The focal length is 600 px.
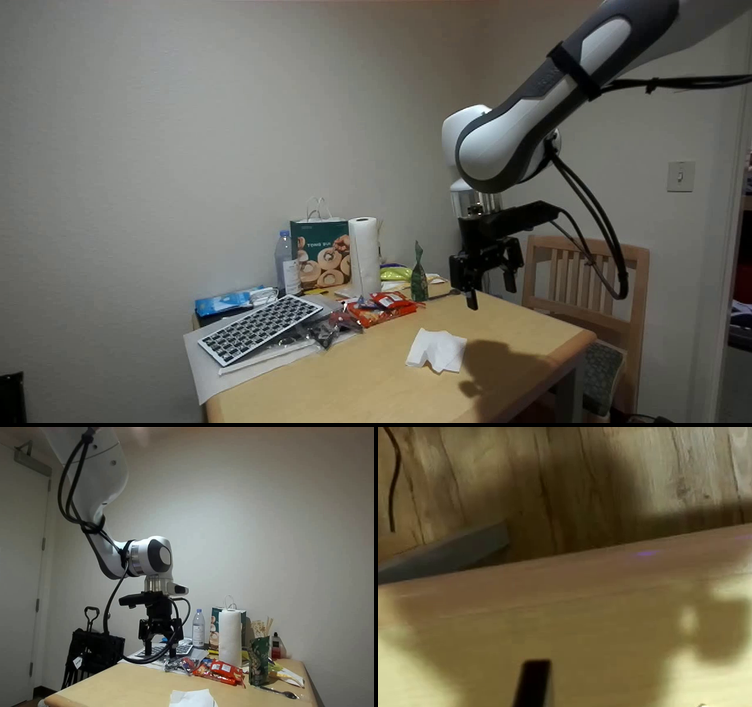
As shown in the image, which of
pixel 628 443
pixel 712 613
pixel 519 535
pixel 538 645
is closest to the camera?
pixel 712 613

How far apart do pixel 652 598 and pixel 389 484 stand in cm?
97.4

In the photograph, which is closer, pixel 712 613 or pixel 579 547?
pixel 712 613

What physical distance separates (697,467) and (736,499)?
9.4cm

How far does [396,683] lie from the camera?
42.0 centimetres

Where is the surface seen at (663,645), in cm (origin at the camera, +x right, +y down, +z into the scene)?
(6.3, 5.0, 37.7)

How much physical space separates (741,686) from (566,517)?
32.91 inches

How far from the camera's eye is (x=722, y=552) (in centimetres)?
36.1

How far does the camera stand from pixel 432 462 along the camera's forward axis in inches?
47.86

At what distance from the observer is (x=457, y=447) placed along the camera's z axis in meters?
1.20

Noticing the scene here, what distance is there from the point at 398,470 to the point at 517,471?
240mm

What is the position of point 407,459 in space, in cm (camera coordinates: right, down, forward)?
(-30.5, -20.7, 122.4)

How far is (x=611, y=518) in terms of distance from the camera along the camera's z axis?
116.4 cm

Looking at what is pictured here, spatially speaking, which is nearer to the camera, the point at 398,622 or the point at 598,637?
the point at 598,637

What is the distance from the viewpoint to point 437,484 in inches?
48.12

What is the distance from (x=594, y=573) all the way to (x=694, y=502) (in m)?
0.79

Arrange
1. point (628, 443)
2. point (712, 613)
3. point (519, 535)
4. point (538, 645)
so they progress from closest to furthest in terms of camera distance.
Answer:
point (712, 613), point (538, 645), point (628, 443), point (519, 535)

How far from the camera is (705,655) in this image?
37.3 cm

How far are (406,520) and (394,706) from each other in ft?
2.86

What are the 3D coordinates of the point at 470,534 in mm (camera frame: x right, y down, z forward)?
(-155, -52, 1016)

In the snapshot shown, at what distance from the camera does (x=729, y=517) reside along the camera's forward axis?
111.8 cm

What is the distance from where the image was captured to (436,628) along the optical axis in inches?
15.97
